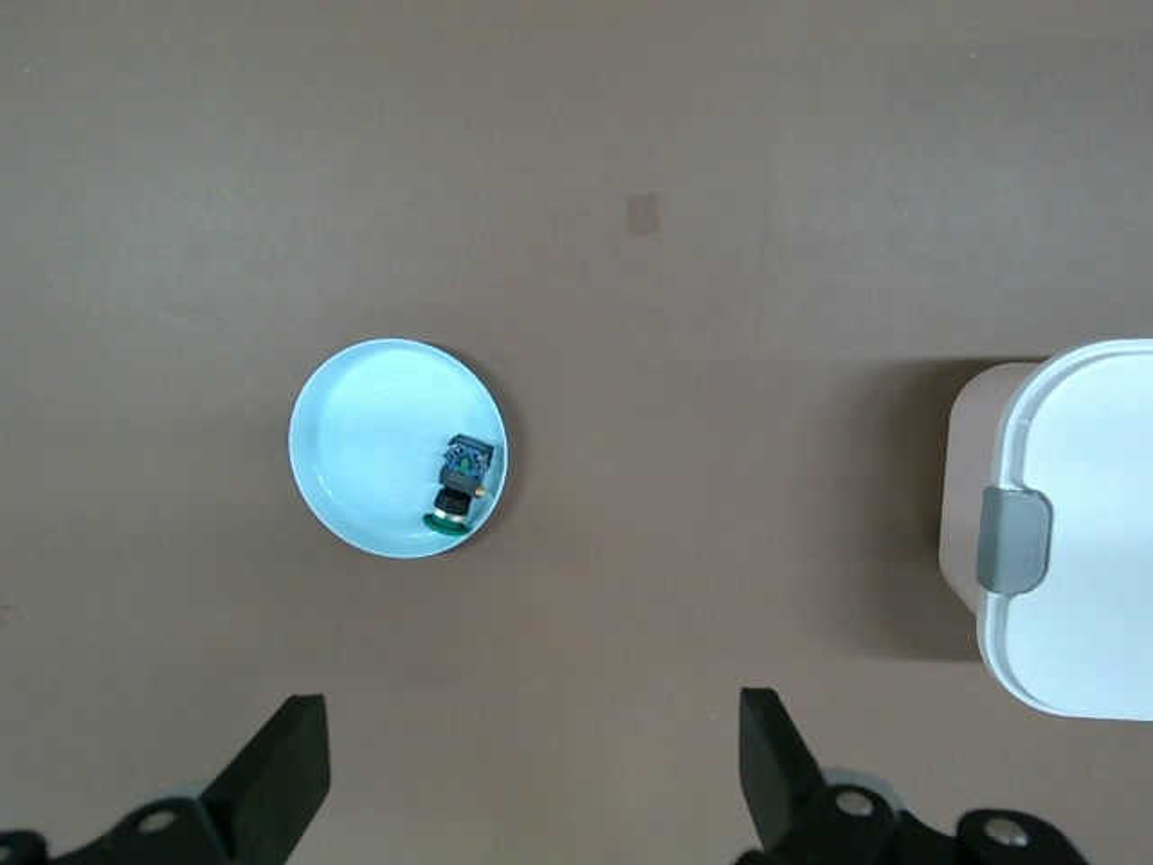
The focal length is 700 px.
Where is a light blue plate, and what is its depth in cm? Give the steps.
Pixel: (379, 413)
Opposite edges: (318, 369), (476, 527)
Apparent span = √((476 − 318)² + (527 − 369)²) = 223 px
Real span ≈ 18.4 cm
Depth = focal length × real span / apparent span = 700 × 18.4 / 223 = 57.8 cm
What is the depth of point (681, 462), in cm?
57.8
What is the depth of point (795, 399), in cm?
56.2
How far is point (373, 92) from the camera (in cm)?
54.4
